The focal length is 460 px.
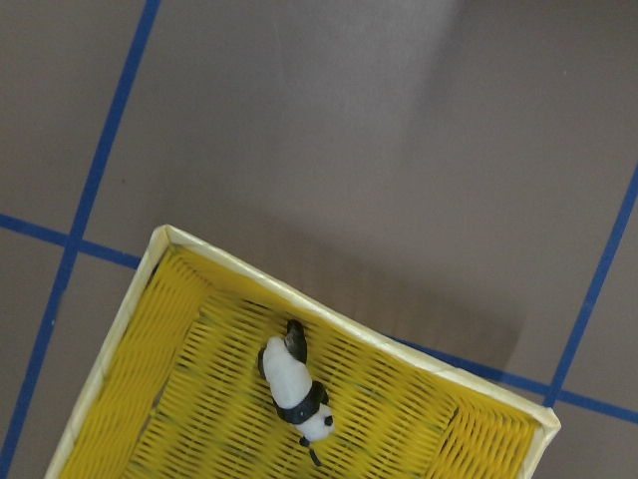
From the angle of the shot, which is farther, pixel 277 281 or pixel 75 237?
pixel 75 237

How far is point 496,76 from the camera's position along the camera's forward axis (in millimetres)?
356

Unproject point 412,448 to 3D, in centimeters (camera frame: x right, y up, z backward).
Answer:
(7.4, -16.7, -36.5)

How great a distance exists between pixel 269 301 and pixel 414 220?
5.07 inches

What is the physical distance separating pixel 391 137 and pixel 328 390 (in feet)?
0.67

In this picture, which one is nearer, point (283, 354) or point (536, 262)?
point (283, 354)

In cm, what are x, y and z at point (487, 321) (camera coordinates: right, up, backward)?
(13.7, -6.8, -37.2)

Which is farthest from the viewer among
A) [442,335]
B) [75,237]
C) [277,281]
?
[442,335]

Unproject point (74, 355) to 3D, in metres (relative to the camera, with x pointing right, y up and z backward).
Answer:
(-0.188, -0.090, -0.352)

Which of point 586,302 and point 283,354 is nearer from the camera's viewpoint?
point 283,354

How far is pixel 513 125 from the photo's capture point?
14.17 inches

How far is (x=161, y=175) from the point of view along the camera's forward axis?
13.60 inches

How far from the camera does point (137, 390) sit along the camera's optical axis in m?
0.32

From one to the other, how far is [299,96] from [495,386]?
0.809ft

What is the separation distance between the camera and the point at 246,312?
1.156 feet

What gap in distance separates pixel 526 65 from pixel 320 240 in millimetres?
210

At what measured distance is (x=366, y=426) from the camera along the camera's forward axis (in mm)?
364

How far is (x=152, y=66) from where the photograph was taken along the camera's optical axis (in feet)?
1.11

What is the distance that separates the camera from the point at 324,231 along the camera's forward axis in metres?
0.36

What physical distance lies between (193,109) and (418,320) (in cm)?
23.8

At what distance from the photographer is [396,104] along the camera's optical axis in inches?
13.88

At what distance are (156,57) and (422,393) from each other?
0.33 m

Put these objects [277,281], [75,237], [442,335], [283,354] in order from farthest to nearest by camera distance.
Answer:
1. [442,335]
2. [75,237]
3. [283,354]
4. [277,281]
